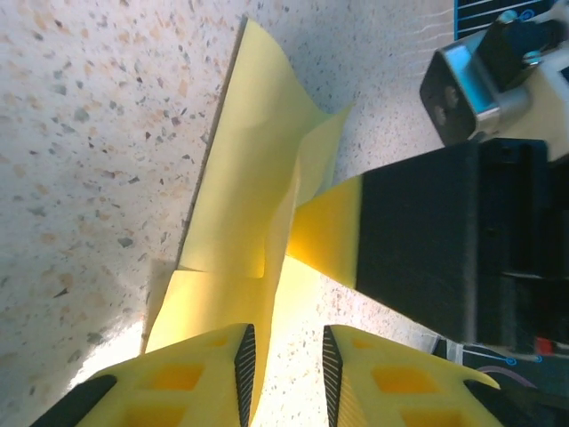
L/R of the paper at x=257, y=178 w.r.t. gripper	left
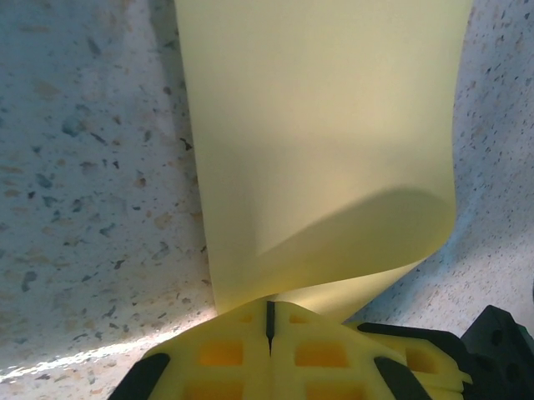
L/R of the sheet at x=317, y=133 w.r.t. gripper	right
